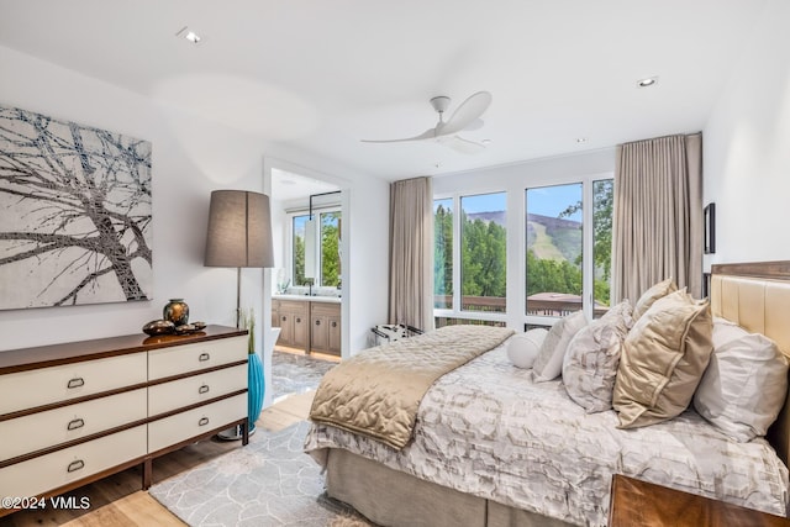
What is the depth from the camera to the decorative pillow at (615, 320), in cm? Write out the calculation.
Edges: (601, 316), (628, 332)
Actual span across the view ≈ 15.9 cm
Span in the image = √((628 - 601)² + (332 - 316)²) = 31 px
Focal length ≈ 380 px
Distance from the camera = focal length · actual span / span in the image = 380 · 15.9 / 31 = 194.9 cm
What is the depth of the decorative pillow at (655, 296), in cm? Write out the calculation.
Edges: (632, 314), (674, 281)
Actual span across the view ≈ 33.2 cm
Span in the image = √((674 - 632)² + (314 - 281)²) = 53 px
Distance from the camera = focal length · actual span / span in the image = 380 · 33.2 / 53 = 238.0 cm
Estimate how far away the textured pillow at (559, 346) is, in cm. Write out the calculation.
Edges: (578, 310), (539, 382)
Actual span across the view ≈ 41.8 cm
Span in the image = √((578 - 539)² + (382 - 310)²) = 82 px
Distance from the camera = focal length · actual span / span in the image = 380 · 41.8 / 82 = 193.7 cm
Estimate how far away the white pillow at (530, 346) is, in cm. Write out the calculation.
Edges: (538, 328), (520, 368)
Actual span across the view ≈ 25.7 cm
Span in the image = √((538 - 520)² + (368 - 328)²) = 44 px
Distance from the camera = focal length · actual span / span in the image = 380 · 25.7 / 44 = 222.0 cm
